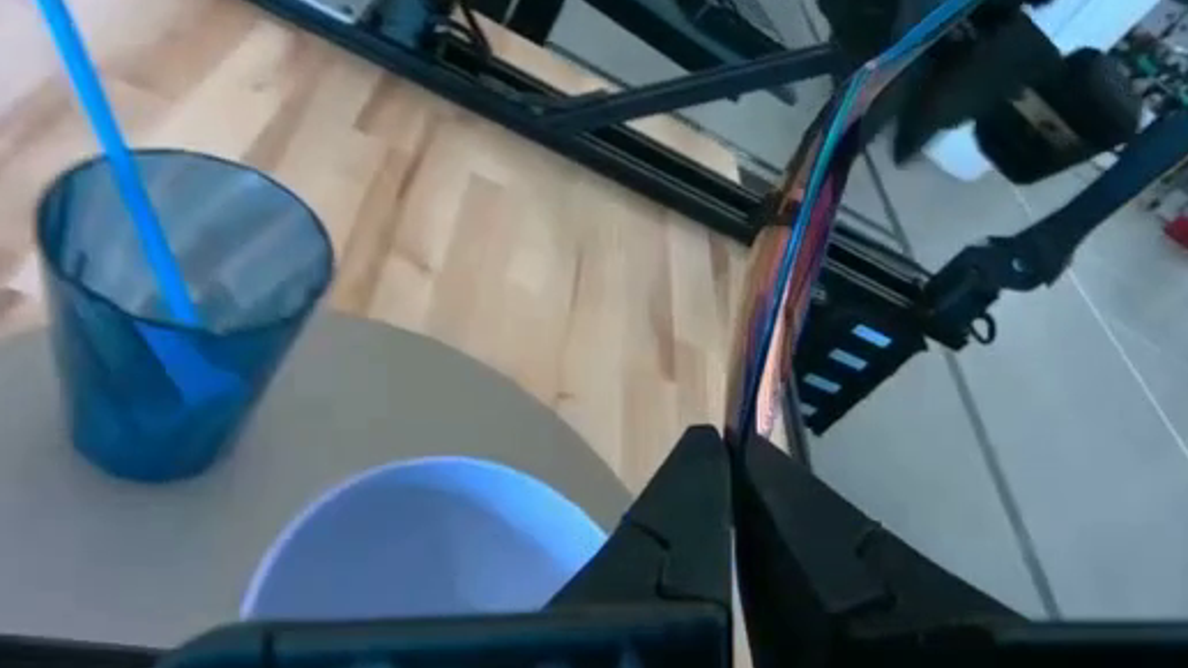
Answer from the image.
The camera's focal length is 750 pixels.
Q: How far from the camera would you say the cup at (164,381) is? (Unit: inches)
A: Around 10 in
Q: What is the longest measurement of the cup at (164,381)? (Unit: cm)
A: Around 13 cm
